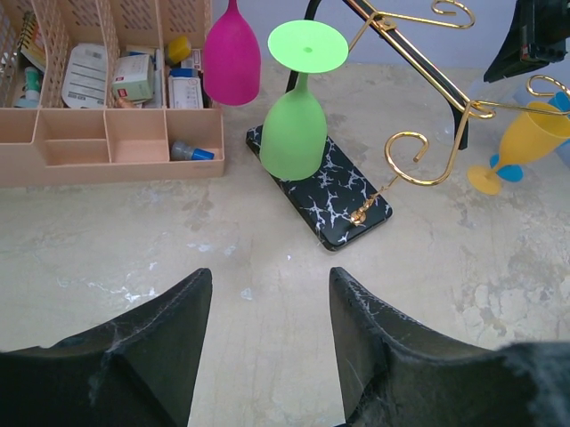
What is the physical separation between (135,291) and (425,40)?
82.8 centimetres

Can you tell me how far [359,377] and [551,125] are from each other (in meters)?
0.69

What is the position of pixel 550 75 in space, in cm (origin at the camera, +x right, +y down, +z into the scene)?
(64.5, -34.9, 84.5)

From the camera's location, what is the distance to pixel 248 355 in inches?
17.10

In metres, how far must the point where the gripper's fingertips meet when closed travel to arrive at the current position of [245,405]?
0.33

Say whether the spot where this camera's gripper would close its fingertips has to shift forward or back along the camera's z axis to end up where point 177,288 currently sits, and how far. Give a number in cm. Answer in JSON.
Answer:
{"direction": "back", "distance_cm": 3.3}

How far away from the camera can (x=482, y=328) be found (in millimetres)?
520

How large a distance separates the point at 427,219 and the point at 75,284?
552 mm

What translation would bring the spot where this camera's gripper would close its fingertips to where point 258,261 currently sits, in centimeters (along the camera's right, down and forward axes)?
(-3.7, 4.0, 35.6)

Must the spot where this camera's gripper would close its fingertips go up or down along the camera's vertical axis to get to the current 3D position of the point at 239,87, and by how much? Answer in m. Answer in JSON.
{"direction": "up", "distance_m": 0.198}

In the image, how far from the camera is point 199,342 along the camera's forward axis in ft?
0.41

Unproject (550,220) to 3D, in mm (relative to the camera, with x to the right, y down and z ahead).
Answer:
(515, 7, 674)

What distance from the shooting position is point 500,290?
0.56 m

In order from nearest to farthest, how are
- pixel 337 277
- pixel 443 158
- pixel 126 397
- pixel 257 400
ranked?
pixel 126 397 → pixel 337 277 → pixel 257 400 → pixel 443 158

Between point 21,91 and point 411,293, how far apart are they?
2.286ft

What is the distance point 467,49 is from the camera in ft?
2.87

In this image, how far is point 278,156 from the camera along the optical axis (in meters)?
0.41

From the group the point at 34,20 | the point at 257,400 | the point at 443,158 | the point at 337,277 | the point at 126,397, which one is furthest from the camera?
the point at 443,158

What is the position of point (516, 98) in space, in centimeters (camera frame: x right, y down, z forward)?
(59.4, -31.0, 89.7)

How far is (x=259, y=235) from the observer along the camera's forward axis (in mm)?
526

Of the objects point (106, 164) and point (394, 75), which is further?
point (394, 75)

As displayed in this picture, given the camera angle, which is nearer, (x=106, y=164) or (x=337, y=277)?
(x=337, y=277)

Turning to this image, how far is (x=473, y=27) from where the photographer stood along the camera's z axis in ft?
2.69

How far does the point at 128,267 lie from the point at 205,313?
14.71 inches

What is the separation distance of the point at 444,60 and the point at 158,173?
0.78m

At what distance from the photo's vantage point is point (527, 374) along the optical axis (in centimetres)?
3.4

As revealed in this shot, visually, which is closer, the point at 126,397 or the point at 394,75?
the point at 126,397
